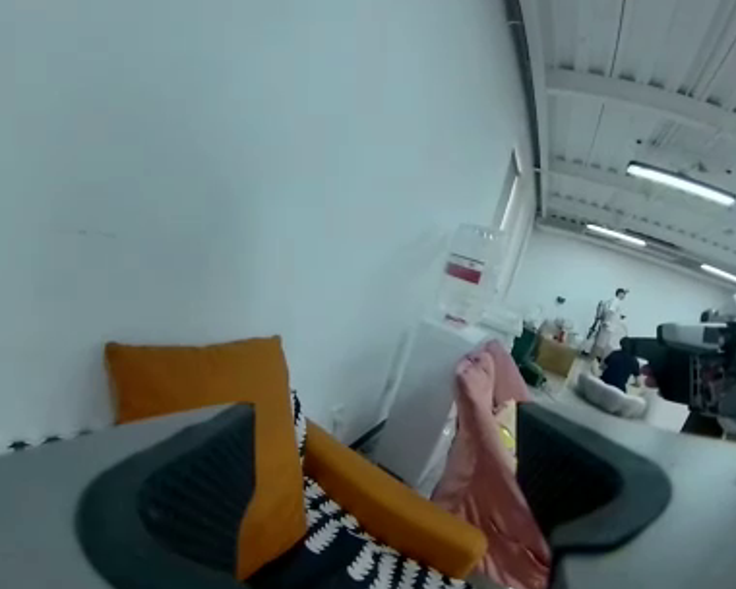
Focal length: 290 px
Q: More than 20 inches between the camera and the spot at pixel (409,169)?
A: Yes
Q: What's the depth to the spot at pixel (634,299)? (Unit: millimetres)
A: 4236 millimetres
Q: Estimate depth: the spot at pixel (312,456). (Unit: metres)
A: 0.762 metres
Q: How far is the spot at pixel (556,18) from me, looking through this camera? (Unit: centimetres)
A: 114.0 centimetres
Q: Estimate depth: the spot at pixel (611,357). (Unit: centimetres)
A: 300.8 centimetres
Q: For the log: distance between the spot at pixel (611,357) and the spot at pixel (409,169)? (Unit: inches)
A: 149.0 inches
